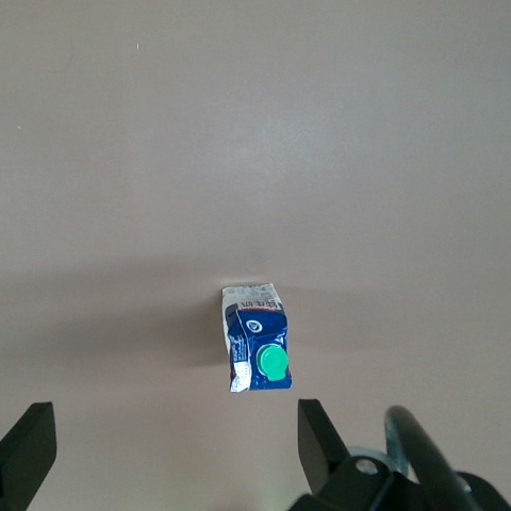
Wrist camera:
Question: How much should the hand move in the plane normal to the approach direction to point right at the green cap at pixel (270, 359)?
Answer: right by 8.3 cm; down by 7.7 cm

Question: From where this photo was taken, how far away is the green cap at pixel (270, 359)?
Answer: approximately 42.9 cm

